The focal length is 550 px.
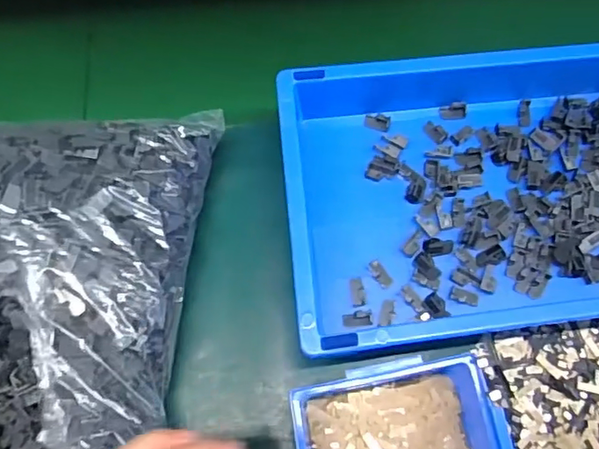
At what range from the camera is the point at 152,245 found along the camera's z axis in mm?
385

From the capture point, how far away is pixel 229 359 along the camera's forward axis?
16.37 inches

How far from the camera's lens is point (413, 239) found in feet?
1.347

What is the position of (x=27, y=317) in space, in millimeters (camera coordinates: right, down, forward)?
(-154, 53, 341)

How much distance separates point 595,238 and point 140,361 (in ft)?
1.089

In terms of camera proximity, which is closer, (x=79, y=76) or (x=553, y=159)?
(x=553, y=159)

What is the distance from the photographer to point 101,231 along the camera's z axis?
36.9 cm

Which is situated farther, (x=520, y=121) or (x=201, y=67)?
(x=201, y=67)

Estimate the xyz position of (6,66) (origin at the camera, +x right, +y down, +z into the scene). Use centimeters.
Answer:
(-32.7, -18.2, 66.7)

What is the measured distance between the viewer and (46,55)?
2.201ft

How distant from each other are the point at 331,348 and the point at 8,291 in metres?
0.189

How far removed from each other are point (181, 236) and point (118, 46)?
36.4cm

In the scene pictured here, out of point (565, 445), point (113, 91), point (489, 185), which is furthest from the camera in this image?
point (113, 91)

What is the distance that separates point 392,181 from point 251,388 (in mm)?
188

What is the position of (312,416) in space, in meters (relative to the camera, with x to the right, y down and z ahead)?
(0.011, 0.132, 0.384)

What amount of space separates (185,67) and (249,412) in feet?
1.435

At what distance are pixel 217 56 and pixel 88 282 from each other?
1.306 feet

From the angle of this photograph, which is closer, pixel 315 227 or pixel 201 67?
pixel 315 227

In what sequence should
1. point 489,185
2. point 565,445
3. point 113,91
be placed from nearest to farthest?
point 565,445 → point 489,185 → point 113,91

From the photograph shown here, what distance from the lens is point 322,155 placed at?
44.6cm

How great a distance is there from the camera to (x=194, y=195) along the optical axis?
42.5 cm

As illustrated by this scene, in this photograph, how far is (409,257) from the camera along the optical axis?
0.407 metres

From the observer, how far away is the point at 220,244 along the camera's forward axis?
17.86 inches
